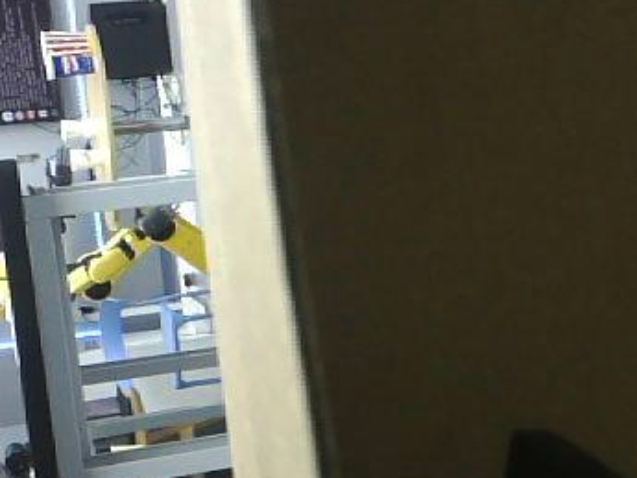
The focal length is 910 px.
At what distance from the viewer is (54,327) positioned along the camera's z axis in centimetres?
153.2

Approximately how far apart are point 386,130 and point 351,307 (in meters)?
0.023

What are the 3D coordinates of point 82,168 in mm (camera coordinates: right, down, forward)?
(-897, -269, 3407)

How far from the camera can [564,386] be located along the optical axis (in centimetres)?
12.3

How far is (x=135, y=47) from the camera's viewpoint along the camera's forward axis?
3.707m

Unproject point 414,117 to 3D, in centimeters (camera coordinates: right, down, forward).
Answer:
(1.2, -1.5, 11.9)

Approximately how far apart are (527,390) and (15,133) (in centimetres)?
454.9

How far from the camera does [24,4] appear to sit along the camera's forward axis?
4283 mm

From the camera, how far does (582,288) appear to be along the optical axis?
124 mm

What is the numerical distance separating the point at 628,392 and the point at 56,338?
1498 millimetres

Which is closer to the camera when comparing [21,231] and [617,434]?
[617,434]

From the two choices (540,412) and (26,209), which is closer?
(540,412)

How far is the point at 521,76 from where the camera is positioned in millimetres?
122

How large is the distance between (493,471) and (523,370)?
14 millimetres

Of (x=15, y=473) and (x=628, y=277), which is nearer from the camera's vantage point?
(x=628, y=277)

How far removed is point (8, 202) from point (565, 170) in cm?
147.1

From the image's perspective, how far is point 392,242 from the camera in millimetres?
117

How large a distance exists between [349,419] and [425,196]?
30 mm

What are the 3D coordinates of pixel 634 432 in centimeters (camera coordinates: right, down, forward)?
(4.1, 2.6, 12.7)

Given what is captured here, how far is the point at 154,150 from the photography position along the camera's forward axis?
3.850 meters

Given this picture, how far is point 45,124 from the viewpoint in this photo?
4399 mm
